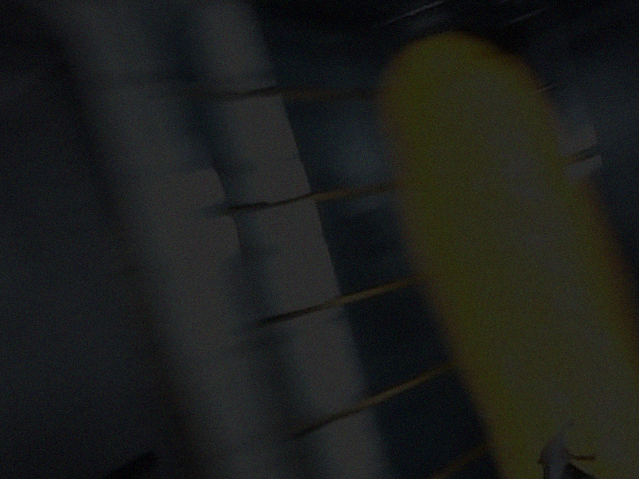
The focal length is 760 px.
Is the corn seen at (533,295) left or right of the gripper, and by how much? About 4.4 centimetres to the right, I think.
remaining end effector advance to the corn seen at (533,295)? 6.5 centimetres from the fingertips.
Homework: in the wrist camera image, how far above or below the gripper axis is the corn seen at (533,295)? Estimate: 1.1 centimetres up.
